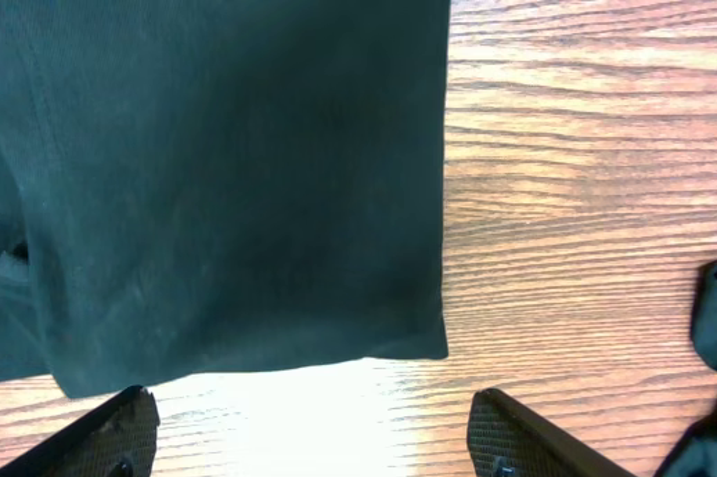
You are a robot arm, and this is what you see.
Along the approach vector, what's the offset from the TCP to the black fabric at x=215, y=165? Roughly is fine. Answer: The fingertips would draw level with the black fabric at x=215, y=165 after a forward move of 11 centimetres.
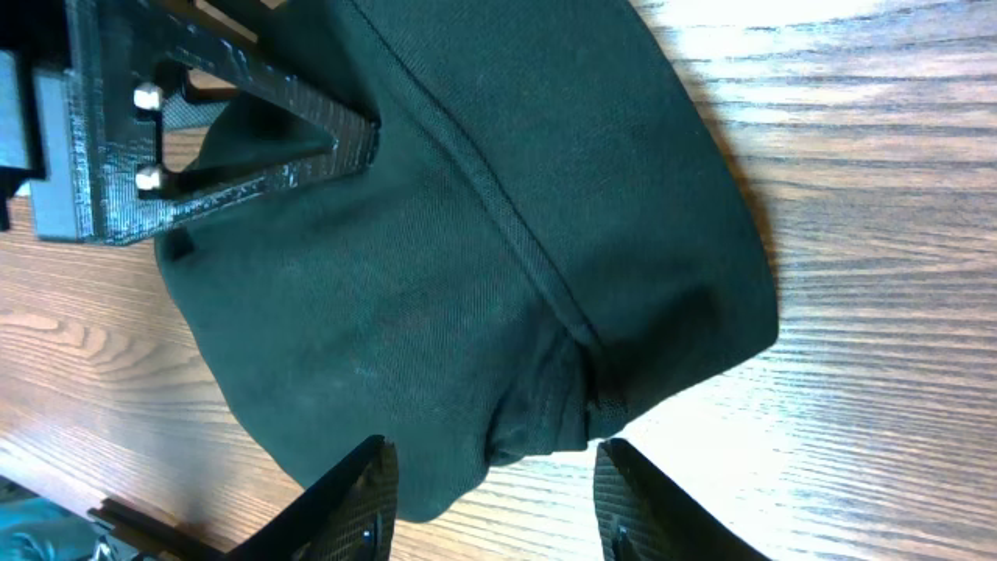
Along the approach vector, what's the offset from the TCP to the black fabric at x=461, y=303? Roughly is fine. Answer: The fingertips would draw level with the black fabric at x=461, y=303 after a forward move of 10 centimetres.
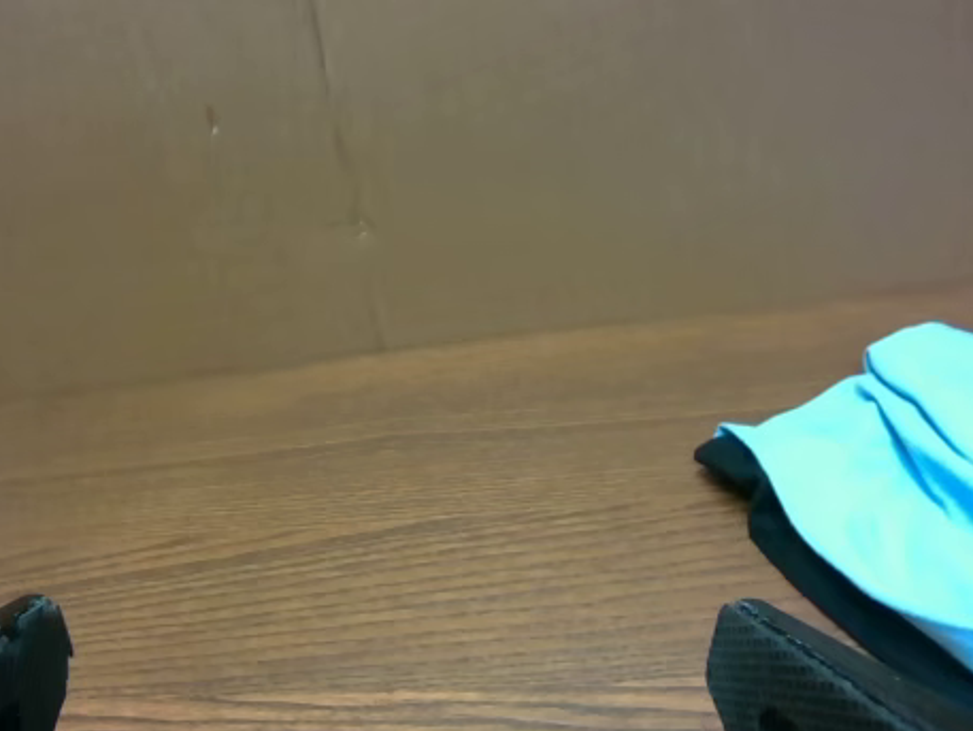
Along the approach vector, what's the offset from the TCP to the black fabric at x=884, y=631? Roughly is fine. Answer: The fingertips would draw level with the black fabric at x=884, y=631 after a forward move of 14 centimetres.
